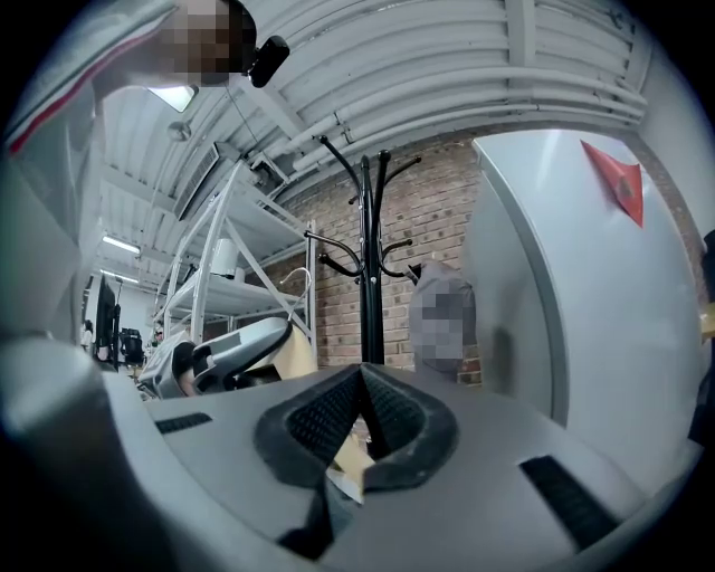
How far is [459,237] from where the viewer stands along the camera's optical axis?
2.561ft

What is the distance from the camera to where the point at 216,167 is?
109.8 cm

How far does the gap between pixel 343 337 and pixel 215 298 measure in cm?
75.9

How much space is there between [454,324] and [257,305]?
112.9 cm

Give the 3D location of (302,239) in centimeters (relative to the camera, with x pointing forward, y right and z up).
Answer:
(112.8, -38.7, 29.9)

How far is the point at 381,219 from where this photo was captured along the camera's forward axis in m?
1.015

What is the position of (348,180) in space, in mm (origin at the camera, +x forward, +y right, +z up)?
(1247, -79, 825)

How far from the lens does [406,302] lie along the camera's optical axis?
83.2 centimetres

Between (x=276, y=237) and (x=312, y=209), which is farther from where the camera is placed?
(x=312, y=209)

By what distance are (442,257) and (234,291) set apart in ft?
3.316

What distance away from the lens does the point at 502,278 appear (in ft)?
0.967

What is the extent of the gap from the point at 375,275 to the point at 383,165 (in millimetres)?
222

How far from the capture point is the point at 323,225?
1.228 m

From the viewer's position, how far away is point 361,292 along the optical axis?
0.395 metres

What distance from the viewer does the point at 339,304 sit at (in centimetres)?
100.2

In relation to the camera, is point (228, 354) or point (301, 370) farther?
point (301, 370)

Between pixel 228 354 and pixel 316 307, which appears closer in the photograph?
pixel 228 354

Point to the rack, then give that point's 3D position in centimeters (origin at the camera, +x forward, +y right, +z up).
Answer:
[368,258], at (38.5, 2.4, 5.5)
